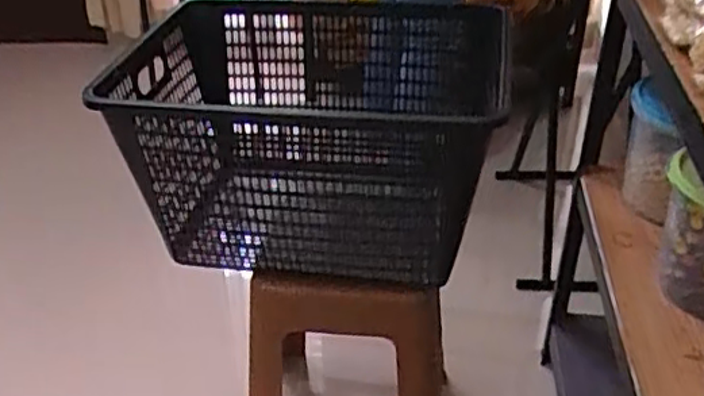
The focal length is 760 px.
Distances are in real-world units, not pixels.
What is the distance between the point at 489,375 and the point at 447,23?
89.6cm

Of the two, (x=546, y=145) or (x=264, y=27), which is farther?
(x=546, y=145)

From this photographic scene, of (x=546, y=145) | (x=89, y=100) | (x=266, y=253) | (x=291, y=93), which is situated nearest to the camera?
(x=89, y=100)

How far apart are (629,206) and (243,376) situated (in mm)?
1052

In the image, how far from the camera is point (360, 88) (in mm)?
1413

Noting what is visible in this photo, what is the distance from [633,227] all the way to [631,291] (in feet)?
0.374

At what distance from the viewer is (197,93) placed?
1373 millimetres

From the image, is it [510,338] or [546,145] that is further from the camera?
[546,145]

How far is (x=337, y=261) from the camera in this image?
111.8 centimetres

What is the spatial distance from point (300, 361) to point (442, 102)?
71.1cm

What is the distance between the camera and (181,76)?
4.321ft

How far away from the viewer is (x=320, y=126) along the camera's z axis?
1010 millimetres

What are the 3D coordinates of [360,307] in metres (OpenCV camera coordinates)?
(0.012, 0.168, 1.150)

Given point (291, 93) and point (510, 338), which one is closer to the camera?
point (291, 93)

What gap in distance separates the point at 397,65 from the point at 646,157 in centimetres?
43.3

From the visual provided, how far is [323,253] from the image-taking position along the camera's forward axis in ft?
3.641

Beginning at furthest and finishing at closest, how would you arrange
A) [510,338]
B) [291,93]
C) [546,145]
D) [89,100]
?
[546,145] → [510,338] → [291,93] → [89,100]

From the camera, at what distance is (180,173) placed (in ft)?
3.729

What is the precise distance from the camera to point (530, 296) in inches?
77.04

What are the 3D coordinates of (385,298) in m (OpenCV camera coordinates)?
(0.051, 0.152, 1.144)

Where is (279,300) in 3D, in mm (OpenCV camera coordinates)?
(-114, 160, 1167)

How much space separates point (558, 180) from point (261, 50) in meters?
1.070

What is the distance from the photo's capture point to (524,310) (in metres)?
1.939
